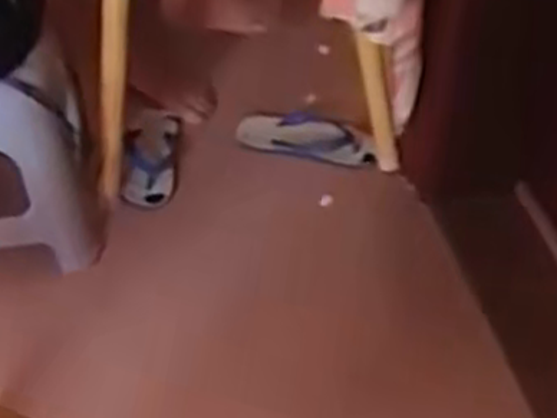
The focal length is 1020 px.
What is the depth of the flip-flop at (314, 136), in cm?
172.2
